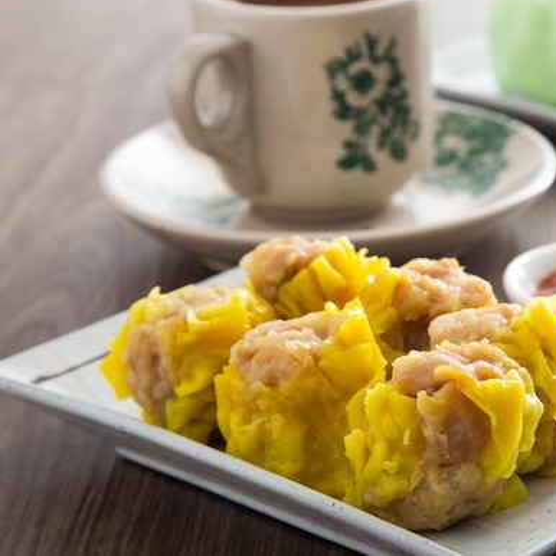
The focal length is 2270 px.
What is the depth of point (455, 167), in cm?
79.3
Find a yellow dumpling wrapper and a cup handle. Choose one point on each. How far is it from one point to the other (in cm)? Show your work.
Yellow dumpling wrapper: pixel (298, 395), depth ≈ 54.9 cm
Cup handle: pixel (222, 113), depth ≈ 73.2 cm
Difference in the image plane ≈ 8.8 cm
Depth difference = 73.2 − 54.9 = 18.3 cm
Distance = √(difference in the image plane² + depth difference²) = √(8.8² + 18.3²) = 20.3 cm
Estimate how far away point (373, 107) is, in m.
0.733
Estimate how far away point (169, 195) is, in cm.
76.9
